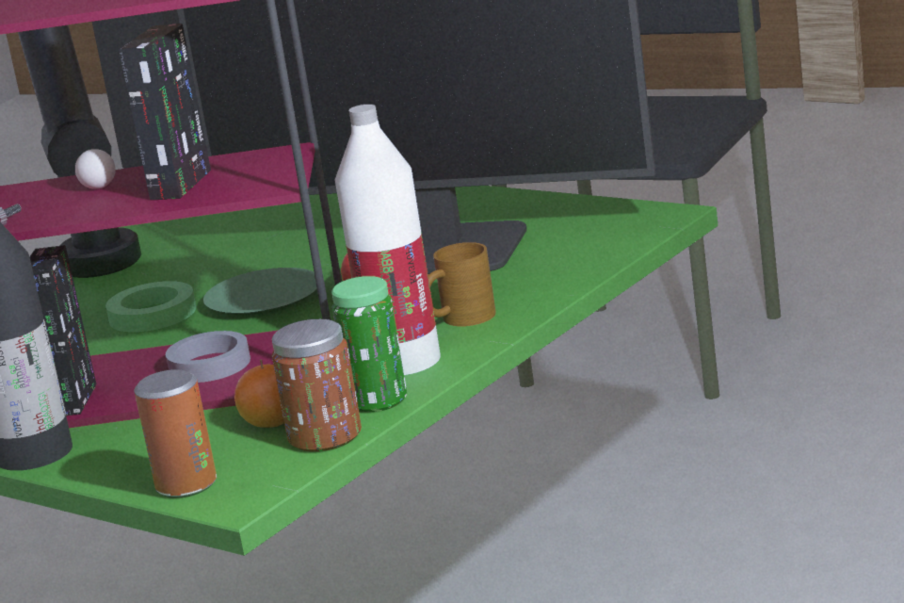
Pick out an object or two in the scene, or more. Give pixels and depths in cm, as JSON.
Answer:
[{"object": "bottle", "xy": [387, 234], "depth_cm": 231.5}, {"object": "plate", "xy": [261, 290], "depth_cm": 270.0}]

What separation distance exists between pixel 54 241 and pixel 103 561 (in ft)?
6.127

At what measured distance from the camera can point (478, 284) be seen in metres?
2.476

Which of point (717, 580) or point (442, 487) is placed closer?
point (717, 580)

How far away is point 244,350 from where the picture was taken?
2441 mm

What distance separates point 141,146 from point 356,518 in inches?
54.28

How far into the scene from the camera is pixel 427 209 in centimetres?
274.1

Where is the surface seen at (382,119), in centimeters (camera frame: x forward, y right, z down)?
(269.6, -9.1, -24.0)

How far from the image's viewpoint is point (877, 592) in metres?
3.080

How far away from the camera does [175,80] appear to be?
7.592 ft

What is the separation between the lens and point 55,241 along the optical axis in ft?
17.244

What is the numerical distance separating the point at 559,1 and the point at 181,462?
814 mm

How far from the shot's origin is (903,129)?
201.62 inches

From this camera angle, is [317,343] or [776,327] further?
[776,327]

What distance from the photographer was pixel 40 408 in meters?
2.262

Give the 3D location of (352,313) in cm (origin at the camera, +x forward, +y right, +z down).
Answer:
(224.4, -10.9, 1.3)

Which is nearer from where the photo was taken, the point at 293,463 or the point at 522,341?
the point at 293,463

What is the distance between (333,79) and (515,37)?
0.255 m
